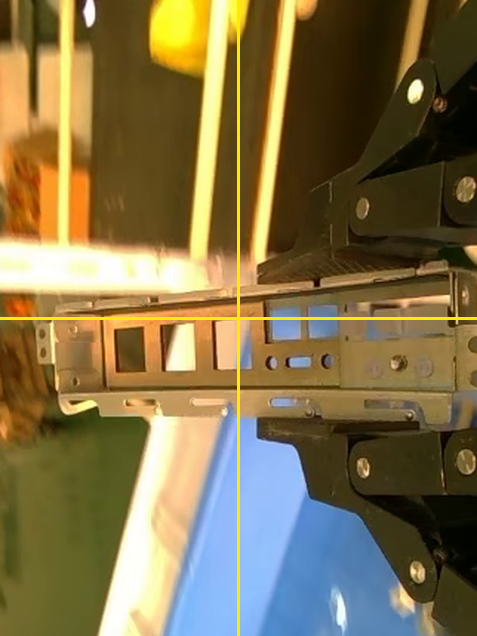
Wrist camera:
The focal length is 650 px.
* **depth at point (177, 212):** 122.2 cm
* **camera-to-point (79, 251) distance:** 49.4 cm
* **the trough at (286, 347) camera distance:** 15.7 cm
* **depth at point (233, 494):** 39.7 cm
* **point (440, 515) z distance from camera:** 10.6 cm
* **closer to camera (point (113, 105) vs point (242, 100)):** point (242, 100)
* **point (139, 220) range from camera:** 137.0 cm
